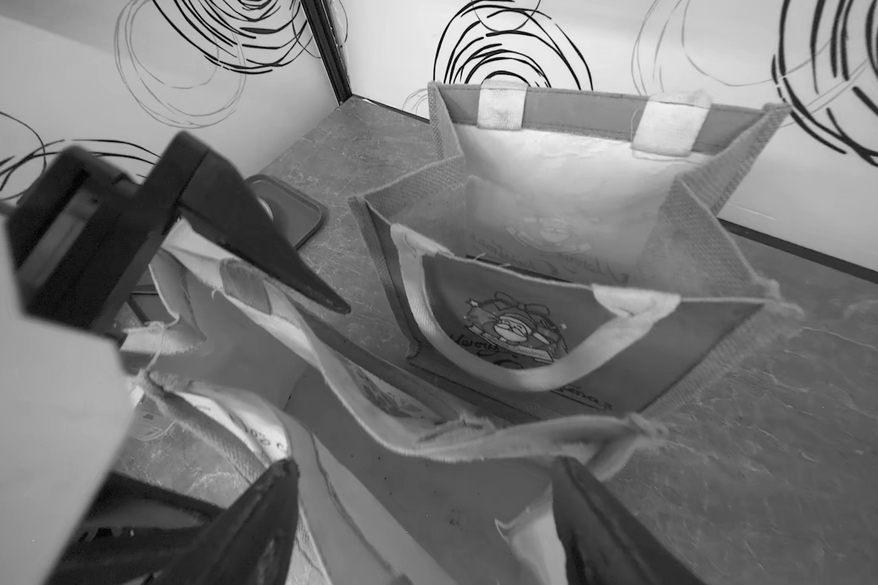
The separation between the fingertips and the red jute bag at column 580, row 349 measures 6 inches.
